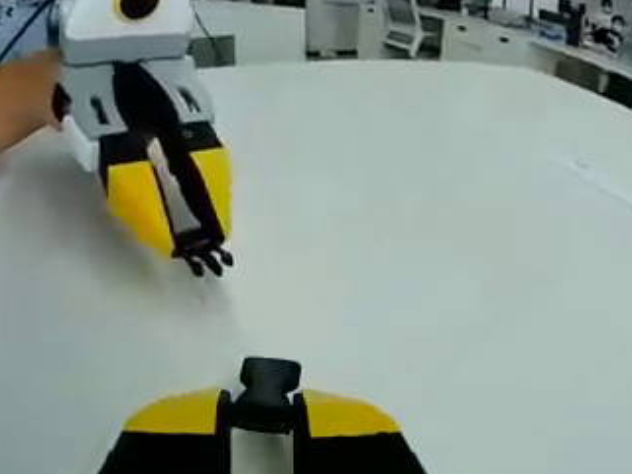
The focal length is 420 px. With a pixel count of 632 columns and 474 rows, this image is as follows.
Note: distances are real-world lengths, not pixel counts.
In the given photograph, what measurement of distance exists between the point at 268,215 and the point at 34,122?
0.201 m

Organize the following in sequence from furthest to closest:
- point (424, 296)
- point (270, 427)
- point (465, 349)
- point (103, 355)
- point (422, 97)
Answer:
point (422, 97)
point (424, 296)
point (465, 349)
point (103, 355)
point (270, 427)

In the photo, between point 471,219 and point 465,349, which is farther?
point 471,219

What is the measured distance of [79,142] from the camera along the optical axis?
186 mm

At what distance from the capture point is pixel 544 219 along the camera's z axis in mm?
272

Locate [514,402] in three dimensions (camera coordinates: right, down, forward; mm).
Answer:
(82, 67, 145)

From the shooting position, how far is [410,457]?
3.13 inches

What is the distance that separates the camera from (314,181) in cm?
29.2

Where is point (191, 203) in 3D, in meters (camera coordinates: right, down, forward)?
(-0.061, -0.016, 0.199)

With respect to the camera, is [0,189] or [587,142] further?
[587,142]

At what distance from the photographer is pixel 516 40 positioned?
2.337m

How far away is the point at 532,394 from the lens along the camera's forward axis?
0.148 m

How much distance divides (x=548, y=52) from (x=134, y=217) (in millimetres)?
2967

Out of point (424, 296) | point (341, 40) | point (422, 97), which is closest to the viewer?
point (424, 296)

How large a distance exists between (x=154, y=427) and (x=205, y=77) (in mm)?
569

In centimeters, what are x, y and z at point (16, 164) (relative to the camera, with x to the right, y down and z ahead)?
(-26.1, -6.2, 29.2)

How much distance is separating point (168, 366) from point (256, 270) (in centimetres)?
7.1

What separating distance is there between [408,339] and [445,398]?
0.034 metres

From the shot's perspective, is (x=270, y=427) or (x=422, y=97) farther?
(x=422, y=97)

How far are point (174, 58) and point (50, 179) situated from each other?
140 mm

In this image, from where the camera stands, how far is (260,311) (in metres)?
0.180

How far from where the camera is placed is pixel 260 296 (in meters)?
0.190

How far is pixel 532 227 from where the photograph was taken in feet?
0.858
